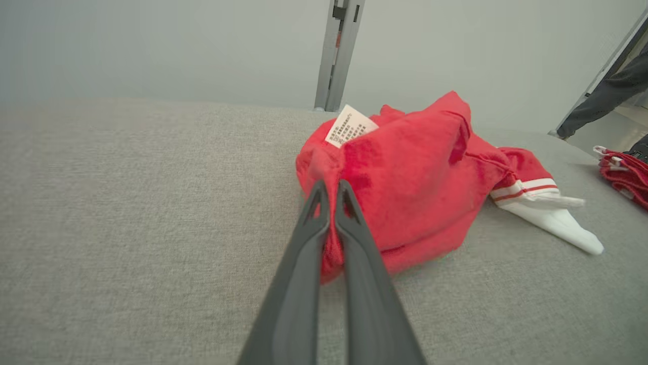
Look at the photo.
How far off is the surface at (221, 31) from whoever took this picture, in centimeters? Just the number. 53.7
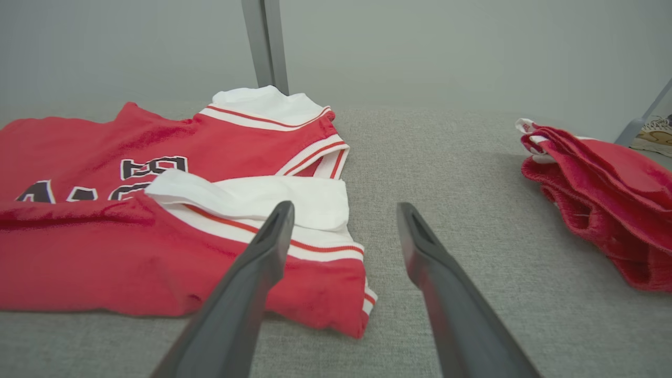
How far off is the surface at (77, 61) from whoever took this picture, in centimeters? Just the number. 62.6
